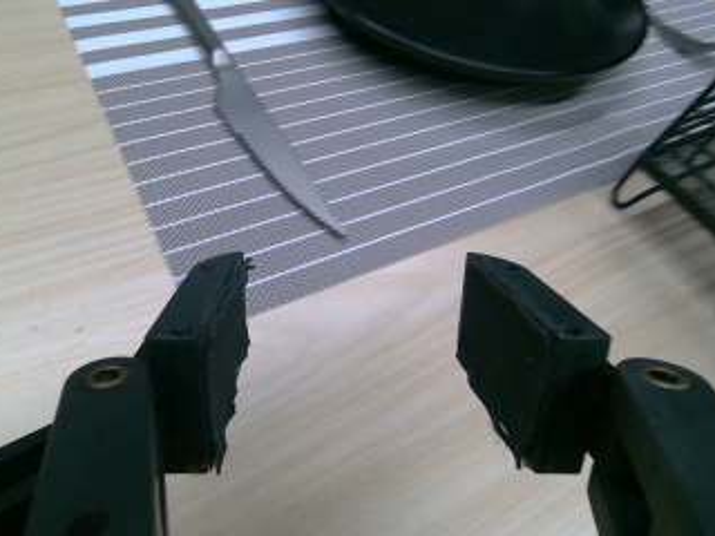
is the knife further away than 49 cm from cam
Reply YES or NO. NO.
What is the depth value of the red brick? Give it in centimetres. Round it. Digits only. Red brick not found.
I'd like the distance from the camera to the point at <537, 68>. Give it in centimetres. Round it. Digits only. 26
